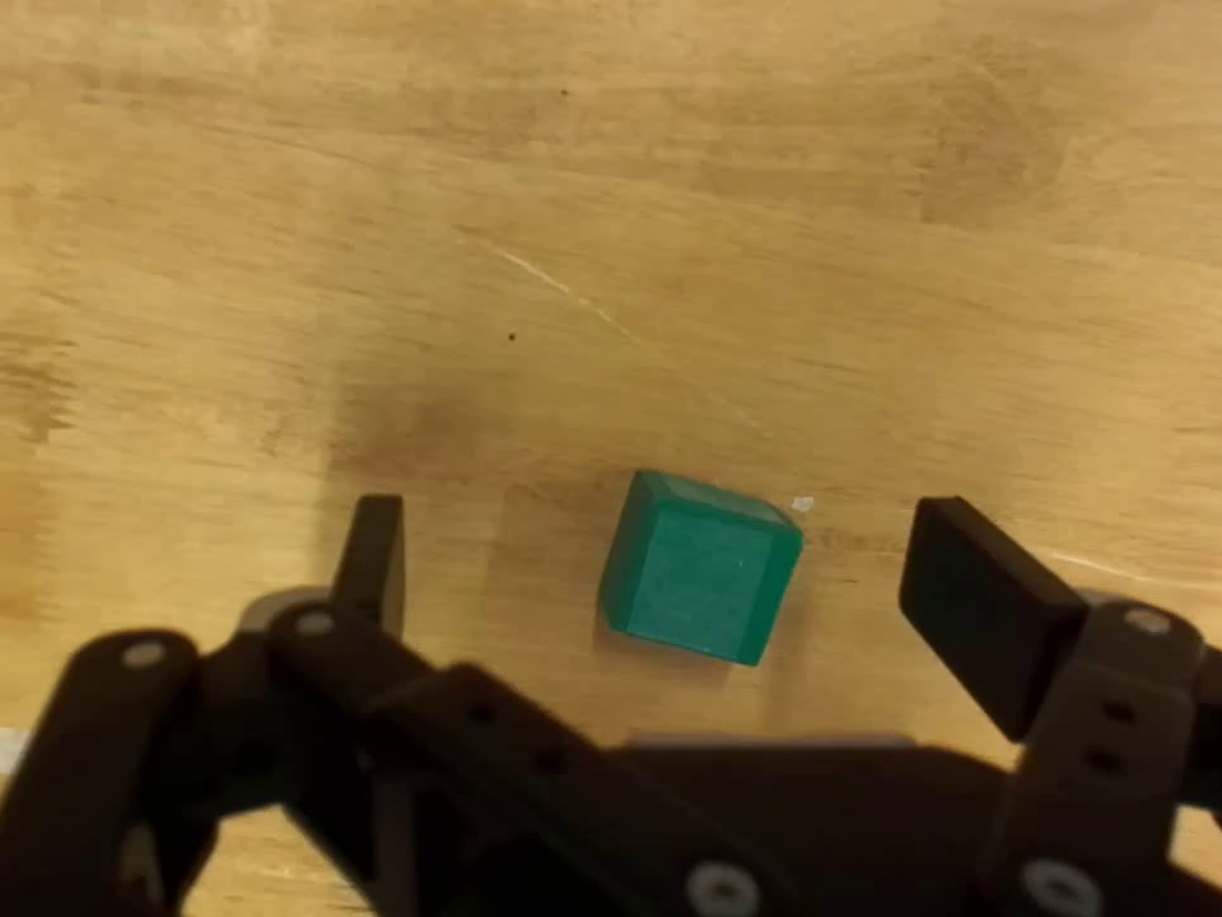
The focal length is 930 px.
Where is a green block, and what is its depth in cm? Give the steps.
Location: (705, 543)
Endpoints: (612, 543), (783, 593)
Size in pixels = √((783 − 612)² + (593 − 543)²) = 178 px
Real size ≈ 3.9 cm
Distance = focal length × real size / size in pixels = 930 × 3.9 / 178 = 20.4 cm
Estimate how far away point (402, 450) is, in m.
0.22
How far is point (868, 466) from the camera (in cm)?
21.9
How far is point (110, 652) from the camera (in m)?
0.10
